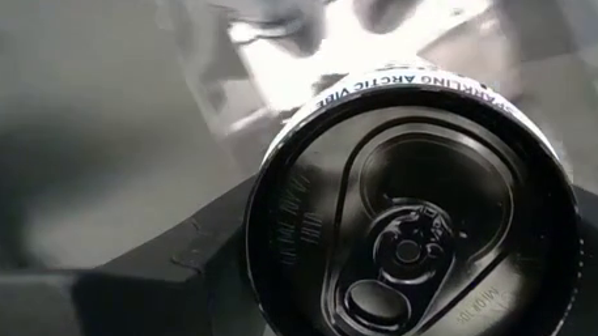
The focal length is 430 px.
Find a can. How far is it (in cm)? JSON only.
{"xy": [412, 229], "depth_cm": 7.4}
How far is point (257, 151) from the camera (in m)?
0.263
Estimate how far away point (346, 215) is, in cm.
7.5
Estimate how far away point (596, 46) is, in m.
0.263
